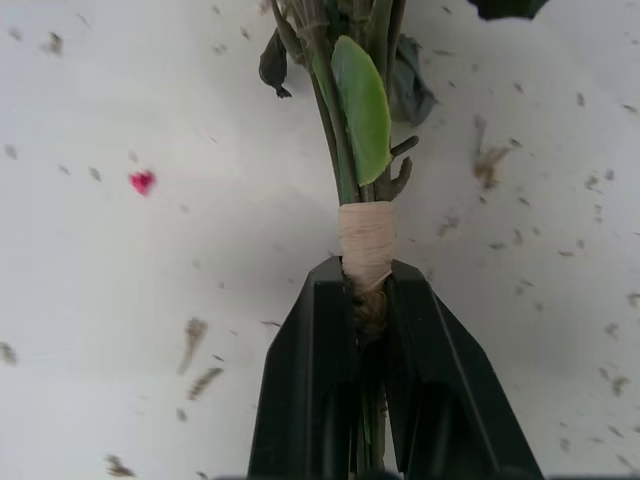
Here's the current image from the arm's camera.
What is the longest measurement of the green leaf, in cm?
Maybe 2.9 cm.
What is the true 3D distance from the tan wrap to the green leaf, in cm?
I get 2.8 cm.
